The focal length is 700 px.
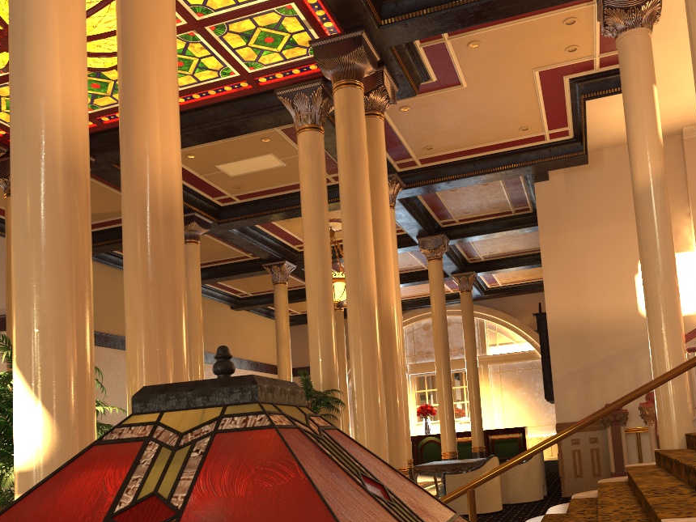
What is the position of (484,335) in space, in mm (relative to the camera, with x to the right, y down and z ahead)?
(4774, 2576, 24212)

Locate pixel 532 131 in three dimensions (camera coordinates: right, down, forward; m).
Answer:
(3.06, -2.13, 12.10)

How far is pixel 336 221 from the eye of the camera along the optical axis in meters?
15.9

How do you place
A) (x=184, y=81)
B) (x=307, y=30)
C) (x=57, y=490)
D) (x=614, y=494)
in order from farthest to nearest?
(x=184, y=81)
(x=307, y=30)
(x=614, y=494)
(x=57, y=490)

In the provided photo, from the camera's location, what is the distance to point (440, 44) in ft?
30.9

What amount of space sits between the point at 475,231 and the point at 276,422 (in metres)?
16.6

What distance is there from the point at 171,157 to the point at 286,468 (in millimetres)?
4169

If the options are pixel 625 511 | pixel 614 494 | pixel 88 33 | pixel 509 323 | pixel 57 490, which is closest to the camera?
pixel 57 490

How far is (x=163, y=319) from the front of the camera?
4.04 meters

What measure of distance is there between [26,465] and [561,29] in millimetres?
8306

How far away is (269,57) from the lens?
945cm

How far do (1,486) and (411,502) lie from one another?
3907 mm

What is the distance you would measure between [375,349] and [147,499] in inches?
293

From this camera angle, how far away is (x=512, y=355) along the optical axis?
2369 centimetres

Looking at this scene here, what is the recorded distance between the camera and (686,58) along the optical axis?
34.0 feet

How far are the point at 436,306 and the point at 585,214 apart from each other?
424 centimetres

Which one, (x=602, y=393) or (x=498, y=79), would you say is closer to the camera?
(x=498, y=79)

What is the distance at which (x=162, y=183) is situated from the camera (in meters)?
4.26

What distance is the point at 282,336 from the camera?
1727cm

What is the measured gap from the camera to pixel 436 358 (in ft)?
52.0

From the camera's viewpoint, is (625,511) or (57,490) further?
(625,511)

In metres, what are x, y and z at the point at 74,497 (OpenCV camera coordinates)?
(-0.16, 0.14, 0.40)

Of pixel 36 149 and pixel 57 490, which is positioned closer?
pixel 57 490
